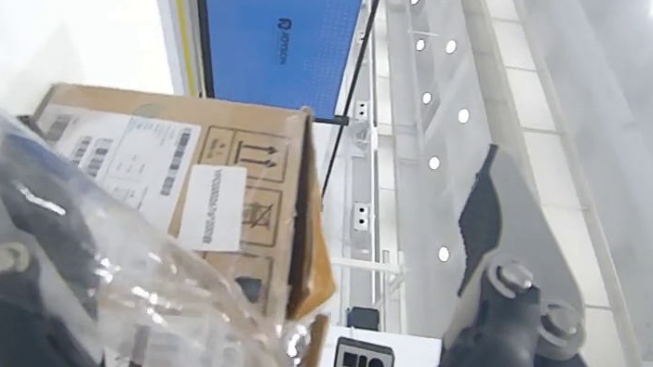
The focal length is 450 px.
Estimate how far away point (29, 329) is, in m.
0.07
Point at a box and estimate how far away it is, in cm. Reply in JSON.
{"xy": [283, 264], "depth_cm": 21.0}
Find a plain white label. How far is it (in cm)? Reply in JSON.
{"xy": [213, 210], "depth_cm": 22.6}
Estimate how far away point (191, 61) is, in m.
2.91
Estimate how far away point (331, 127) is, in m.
3.32
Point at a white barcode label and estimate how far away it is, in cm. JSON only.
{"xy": [139, 159], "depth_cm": 24.6}
